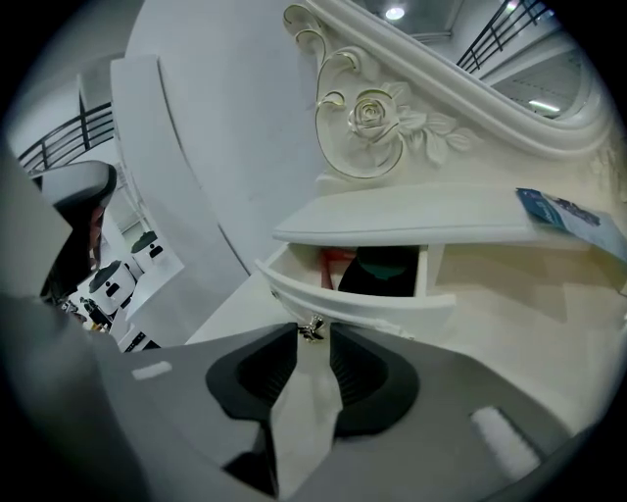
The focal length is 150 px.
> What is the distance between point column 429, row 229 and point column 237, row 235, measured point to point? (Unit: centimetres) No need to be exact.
Looks like 68 cm.
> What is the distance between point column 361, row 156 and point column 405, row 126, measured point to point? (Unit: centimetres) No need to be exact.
Looks like 7 cm.
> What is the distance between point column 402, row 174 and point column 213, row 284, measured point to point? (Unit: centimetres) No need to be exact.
Looks like 83 cm.
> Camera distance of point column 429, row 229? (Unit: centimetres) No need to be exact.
I'd say 9 cm.
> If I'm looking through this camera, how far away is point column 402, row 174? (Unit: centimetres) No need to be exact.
Roughly 17 cm.
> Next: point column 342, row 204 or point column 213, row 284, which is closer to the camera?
point column 342, row 204
